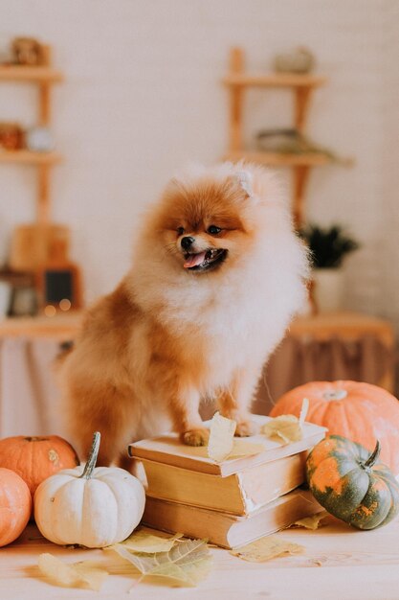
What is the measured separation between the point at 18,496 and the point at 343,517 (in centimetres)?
48

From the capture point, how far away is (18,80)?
11.9ft

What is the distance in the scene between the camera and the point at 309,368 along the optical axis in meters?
3.16

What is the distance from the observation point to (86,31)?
3.66 m

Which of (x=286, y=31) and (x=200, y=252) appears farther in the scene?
(x=286, y=31)

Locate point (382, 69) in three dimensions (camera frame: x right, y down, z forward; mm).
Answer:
(1088, -1370, 3854)

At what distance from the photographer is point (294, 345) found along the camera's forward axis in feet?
10.3

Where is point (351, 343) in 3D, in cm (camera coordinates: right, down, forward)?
(75, 21, 319)

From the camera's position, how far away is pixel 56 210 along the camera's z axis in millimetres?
3766

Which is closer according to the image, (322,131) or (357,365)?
(357,365)

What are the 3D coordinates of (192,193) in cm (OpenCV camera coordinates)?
(-1, -18, 110)

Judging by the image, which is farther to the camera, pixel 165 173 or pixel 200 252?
pixel 165 173

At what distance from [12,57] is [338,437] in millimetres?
3194

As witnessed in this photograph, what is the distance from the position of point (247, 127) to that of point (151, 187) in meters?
0.67

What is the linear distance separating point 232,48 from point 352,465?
3.25 metres

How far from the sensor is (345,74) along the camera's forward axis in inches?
152

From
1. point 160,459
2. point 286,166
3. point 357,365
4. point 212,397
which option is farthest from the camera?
point 286,166

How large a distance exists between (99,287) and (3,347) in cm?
92

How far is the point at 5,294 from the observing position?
3244 millimetres

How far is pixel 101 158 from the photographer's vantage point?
3.73m

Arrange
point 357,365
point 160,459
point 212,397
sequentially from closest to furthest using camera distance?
point 160,459 → point 212,397 → point 357,365

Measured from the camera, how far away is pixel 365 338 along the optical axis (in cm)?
320

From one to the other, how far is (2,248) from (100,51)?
125 centimetres
